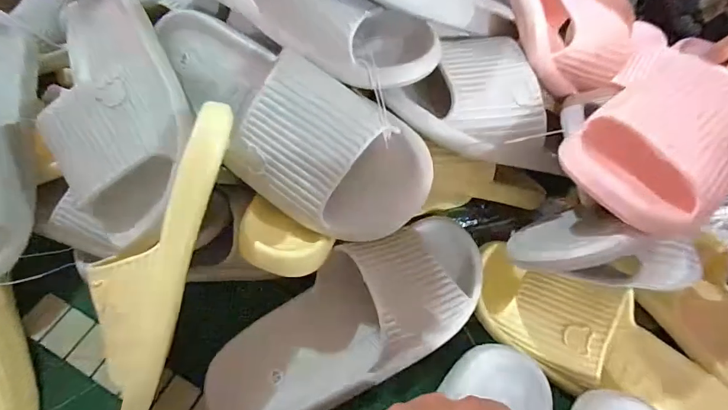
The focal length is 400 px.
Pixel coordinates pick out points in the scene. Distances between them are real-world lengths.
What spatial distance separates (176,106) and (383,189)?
18.0cm

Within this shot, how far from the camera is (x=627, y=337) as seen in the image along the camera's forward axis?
39.4 centimetres

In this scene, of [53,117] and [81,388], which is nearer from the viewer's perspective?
[53,117]

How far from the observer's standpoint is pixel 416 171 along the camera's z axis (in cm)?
29.9

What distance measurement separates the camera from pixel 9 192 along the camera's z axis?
315mm

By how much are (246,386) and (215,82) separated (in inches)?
10.58

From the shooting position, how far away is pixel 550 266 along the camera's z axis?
0.320m

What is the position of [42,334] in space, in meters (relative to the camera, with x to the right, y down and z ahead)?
(-0.291, 0.116, 0.329)

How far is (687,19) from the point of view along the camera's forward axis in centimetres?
73.1

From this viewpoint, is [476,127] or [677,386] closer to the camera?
[476,127]

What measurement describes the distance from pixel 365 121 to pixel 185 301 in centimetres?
22.5

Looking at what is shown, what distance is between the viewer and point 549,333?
0.367 meters

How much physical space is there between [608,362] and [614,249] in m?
0.160

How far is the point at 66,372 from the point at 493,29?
481 millimetres

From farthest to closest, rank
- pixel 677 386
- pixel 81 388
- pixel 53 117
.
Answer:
pixel 677 386 → pixel 81 388 → pixel 53 117

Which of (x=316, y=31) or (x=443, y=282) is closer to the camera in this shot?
(x=316, y=31)

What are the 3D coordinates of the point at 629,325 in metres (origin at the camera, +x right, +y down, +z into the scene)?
(0.247, 0.113, 0.397)

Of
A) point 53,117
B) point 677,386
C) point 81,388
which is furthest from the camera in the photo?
point 677,386

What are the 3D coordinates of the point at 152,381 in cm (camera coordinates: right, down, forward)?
(-15.5, 13.0, 27.5)

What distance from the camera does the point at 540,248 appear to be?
0.321 meters

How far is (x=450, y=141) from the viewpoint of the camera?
0.328 m

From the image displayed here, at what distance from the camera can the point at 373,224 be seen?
12.12 inches

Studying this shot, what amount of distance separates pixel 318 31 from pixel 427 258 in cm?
21.8
